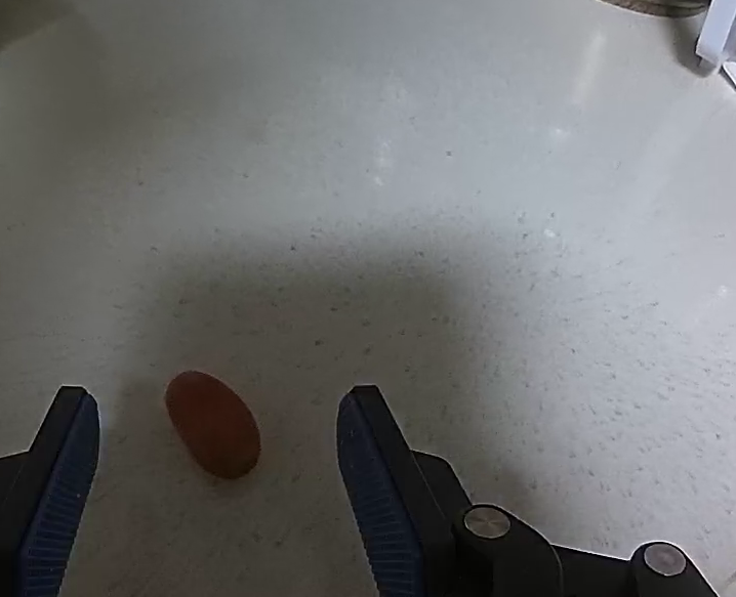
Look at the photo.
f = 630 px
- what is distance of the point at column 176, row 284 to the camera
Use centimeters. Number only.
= 17.4
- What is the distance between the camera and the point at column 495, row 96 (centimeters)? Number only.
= 24.2
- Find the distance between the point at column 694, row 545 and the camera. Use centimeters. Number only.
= 14.4
